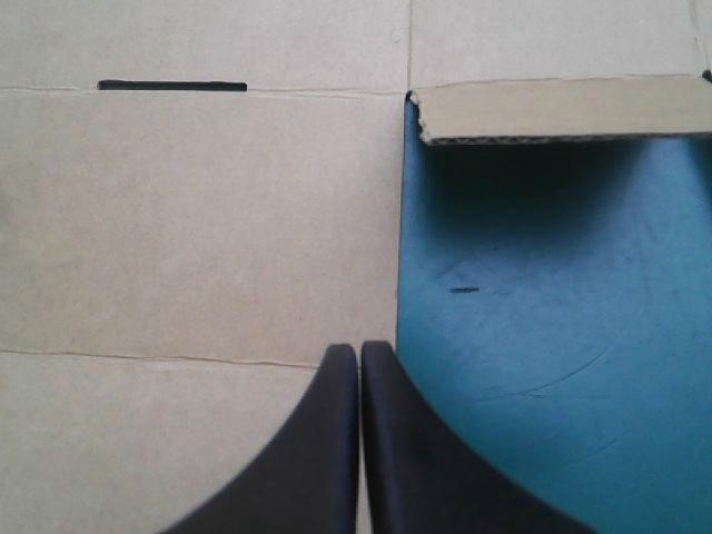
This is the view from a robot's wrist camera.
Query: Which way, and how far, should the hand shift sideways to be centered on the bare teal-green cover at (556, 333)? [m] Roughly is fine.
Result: 0.07 metres right
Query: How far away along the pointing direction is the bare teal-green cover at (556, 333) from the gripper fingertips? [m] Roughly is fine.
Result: About 0.06 metres
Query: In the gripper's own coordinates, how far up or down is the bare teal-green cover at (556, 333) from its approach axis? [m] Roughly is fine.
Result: 0.02 metres down
